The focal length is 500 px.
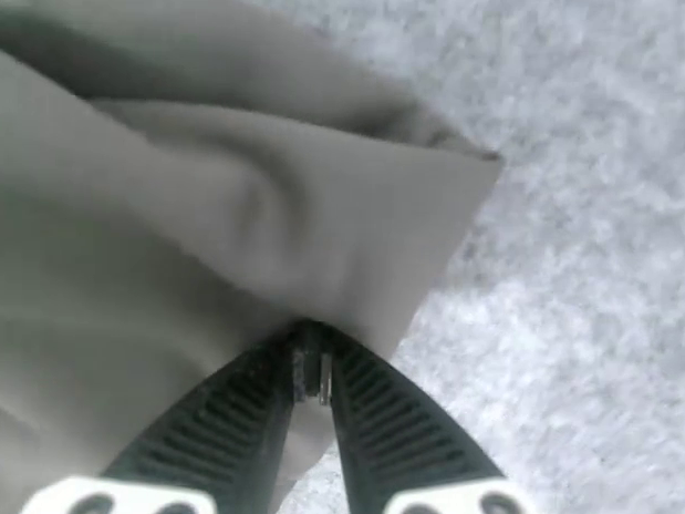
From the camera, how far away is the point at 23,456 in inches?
5.40

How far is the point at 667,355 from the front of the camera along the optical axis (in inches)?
5.45

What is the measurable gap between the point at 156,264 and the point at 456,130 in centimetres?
7.5

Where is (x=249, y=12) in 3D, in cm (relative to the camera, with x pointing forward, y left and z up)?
(9.9, 1.8, 4.8)

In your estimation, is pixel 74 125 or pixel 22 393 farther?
pixel 22 393

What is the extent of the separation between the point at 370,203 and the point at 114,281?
64mm

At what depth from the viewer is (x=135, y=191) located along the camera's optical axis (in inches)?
4.26

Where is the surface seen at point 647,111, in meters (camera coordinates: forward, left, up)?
(0.107, -0.066, 0.031)

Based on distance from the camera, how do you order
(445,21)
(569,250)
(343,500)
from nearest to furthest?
(445,21) < (569,250) < (343,500)

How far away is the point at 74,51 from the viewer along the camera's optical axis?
9.9 cm

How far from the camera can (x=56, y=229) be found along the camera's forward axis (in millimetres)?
114

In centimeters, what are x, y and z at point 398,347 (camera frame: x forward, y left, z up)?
(14.0, -1.6, -2.5)

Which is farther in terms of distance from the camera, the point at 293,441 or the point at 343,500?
the point at 343,500

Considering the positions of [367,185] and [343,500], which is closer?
[367,185]

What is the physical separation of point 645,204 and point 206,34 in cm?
10.5

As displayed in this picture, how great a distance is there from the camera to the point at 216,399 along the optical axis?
0.313ft

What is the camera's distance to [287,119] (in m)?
0.104

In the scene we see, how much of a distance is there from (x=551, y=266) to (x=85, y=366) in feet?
0.397

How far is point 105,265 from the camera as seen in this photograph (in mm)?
118

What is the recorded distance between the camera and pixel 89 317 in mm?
124

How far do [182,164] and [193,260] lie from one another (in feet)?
0.078

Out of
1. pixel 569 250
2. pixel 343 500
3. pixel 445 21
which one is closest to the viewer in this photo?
pixel 445 21

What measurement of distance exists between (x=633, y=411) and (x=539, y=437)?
0.093ft
